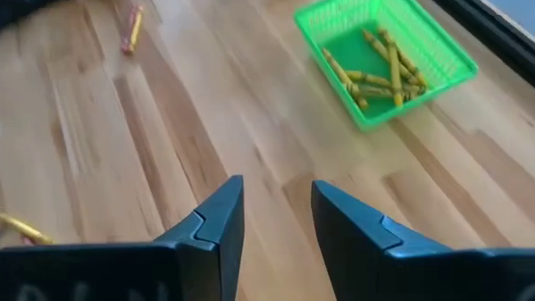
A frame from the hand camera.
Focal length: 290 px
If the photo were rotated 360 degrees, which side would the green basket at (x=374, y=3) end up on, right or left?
right

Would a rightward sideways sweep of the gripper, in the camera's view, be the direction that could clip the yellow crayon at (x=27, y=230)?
no

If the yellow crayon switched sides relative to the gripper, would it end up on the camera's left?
no

